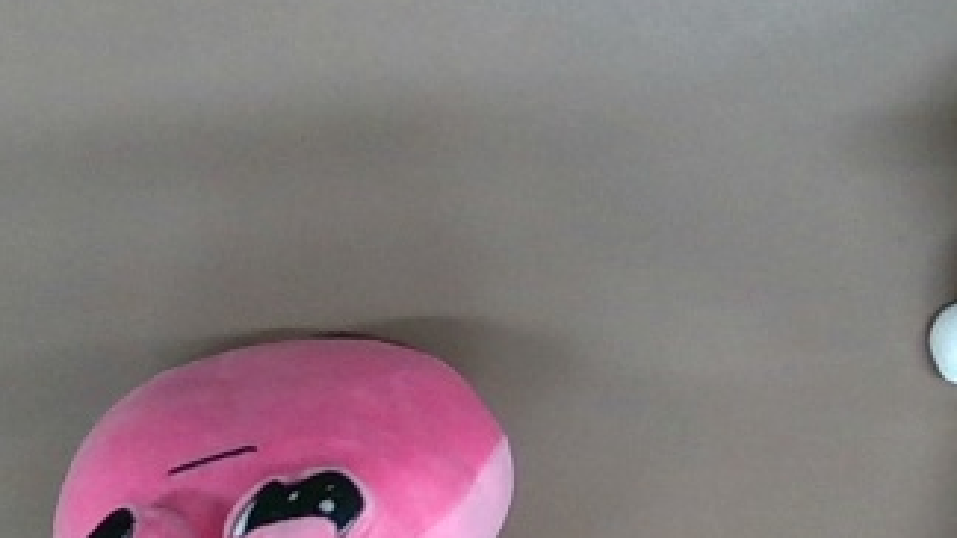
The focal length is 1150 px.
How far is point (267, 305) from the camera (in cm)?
54.0
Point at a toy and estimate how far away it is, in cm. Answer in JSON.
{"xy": [282, 506], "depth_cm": 37.7}
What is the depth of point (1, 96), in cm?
51.6
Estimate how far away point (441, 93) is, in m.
0.52
